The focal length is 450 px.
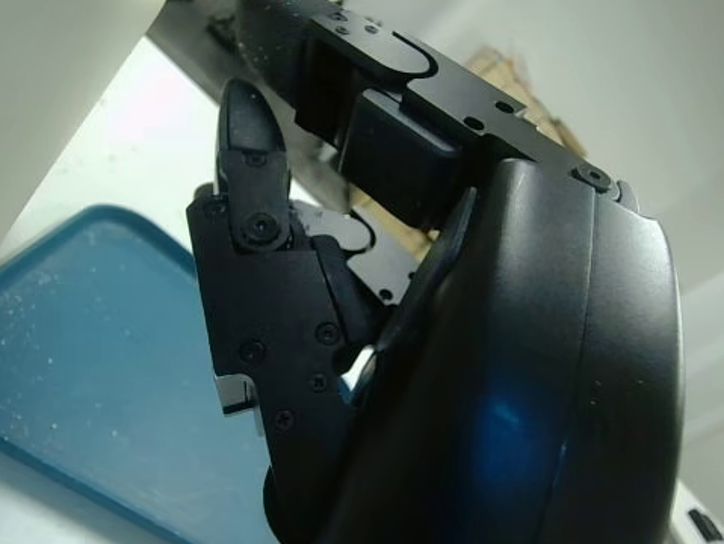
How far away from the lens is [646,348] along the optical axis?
6.1 centimetres

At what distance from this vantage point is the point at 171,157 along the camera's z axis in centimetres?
39.1

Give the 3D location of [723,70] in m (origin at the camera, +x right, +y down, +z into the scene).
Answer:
(2.437, -1.361, 3.024)

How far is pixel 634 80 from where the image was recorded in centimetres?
321.1

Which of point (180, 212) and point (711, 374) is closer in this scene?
point (180, 212)

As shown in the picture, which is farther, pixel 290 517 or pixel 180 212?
pixel 180 212

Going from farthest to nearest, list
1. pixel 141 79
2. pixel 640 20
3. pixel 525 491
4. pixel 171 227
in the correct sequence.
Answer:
pixel 640 20 > pixel 141 79 > pixel 171 227 > pixel 525 491

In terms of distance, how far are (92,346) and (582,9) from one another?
3.85m

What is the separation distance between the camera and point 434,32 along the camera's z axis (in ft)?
11.98

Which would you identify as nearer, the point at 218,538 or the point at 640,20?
the point at 218,538

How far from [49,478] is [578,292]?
0.704 feet

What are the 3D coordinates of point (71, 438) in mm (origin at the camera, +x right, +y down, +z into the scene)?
(-127, 73, 197)

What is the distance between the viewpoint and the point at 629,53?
3145mm

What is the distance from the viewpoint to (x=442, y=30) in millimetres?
3618

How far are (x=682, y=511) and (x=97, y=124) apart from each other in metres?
1.74

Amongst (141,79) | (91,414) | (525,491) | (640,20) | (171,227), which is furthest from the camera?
(640,20)

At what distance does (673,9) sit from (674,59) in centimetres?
31.7

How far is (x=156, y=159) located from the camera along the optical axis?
37.1 cm

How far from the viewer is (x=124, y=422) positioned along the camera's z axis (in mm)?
221

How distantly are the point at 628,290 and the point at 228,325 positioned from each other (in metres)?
0.06

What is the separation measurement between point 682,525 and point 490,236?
5.433ft

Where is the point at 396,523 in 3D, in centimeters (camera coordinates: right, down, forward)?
(0.4, 3.0, 5.4)

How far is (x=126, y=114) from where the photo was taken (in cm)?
37.5
